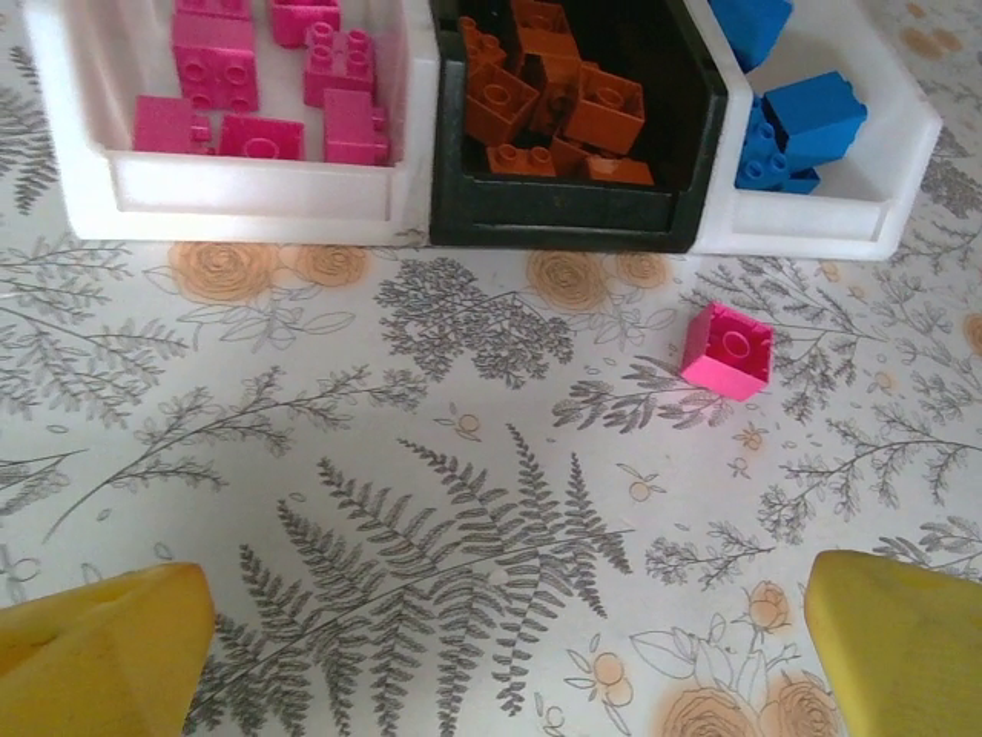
- If you removed whichever of the pink brick located at <339, 62> or the pink lego located at <728, 346> is further right in the image, which would remain?
= the pink brick
- A pointer held at the pink lego located at <728, 346> should indicate the pink brick located at <339, 62>. Which way in the image does it aim horizontally, right or left?
= left
- Turning the picture 90 degrees clockwise into portrait, which half would hold the blue lego located at <817, 115>, the top or bottom?
= bottom
